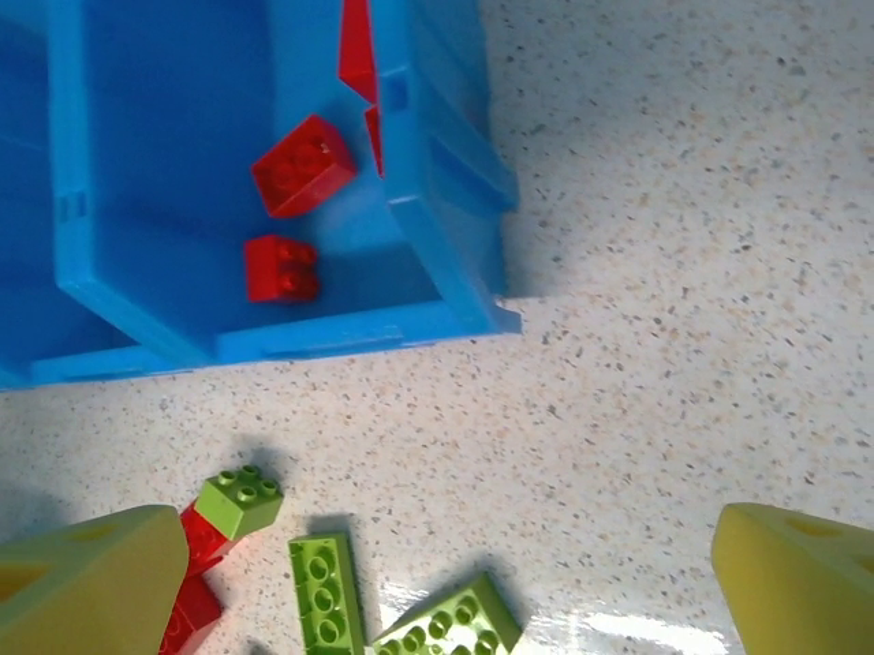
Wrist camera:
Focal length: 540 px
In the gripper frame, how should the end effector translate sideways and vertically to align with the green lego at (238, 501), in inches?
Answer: Left 4.2 inches and down 5.1 inches
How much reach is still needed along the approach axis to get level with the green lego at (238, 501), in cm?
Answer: Approximately 14.2 centimeters
